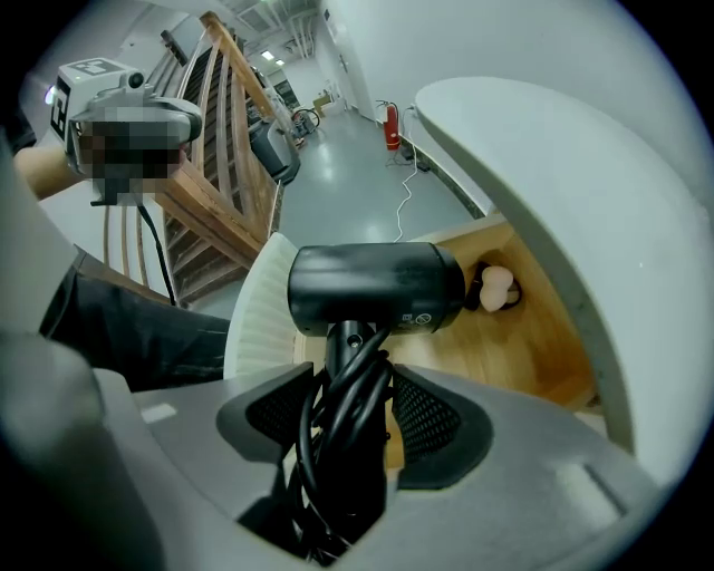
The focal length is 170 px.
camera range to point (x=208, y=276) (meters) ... 1.215
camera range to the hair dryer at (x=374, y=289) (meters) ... 0.110
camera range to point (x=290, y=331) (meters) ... 0.181
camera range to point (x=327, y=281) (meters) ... 0.112
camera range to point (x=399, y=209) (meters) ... 1.037
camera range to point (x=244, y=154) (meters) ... 1.046
